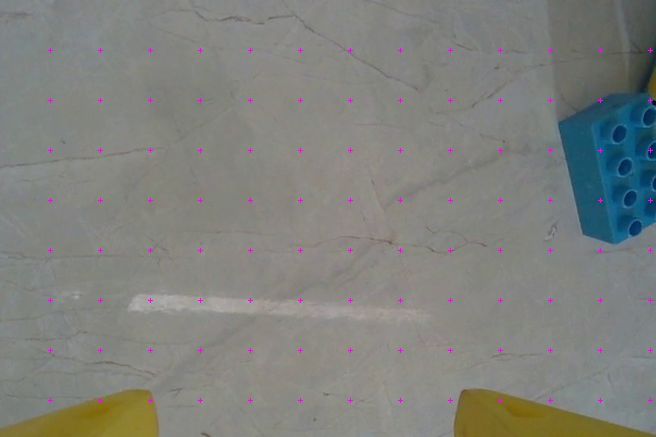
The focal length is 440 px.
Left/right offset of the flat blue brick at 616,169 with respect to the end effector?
Taken left-right from the claw, the flat blue brick at 616,169 is located 13.9 centimeters to the right.

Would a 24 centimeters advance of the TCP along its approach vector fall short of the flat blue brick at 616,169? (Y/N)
N

